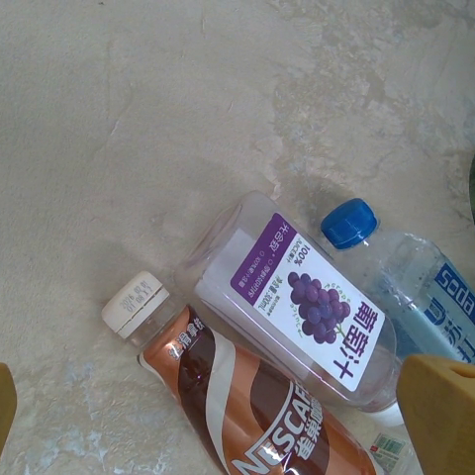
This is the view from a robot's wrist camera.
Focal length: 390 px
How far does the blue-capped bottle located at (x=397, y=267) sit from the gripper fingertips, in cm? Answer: 18.6
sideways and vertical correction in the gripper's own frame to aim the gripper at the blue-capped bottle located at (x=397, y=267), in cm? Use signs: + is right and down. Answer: (12.0, 4.9)
